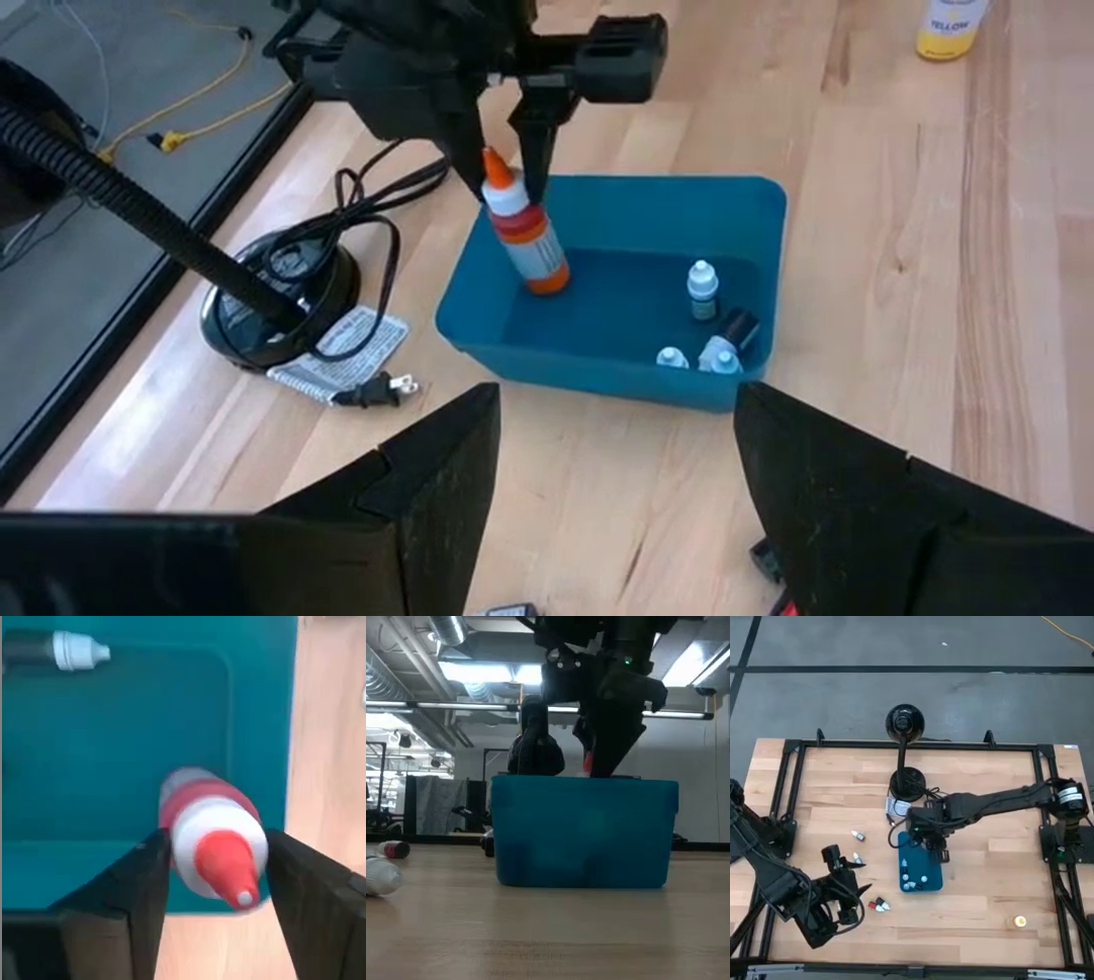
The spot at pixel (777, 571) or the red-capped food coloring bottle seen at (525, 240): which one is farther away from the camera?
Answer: The red-capped food coloring bottle seen at (525, 240).
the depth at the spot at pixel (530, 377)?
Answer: Approximately 13.5in.
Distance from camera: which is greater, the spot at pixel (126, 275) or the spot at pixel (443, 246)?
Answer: The spot at pixel (126, 275).
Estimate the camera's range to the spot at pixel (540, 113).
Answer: Approximately 10.7in.
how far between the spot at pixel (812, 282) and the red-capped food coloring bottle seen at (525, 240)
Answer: Approximately 7.1in.
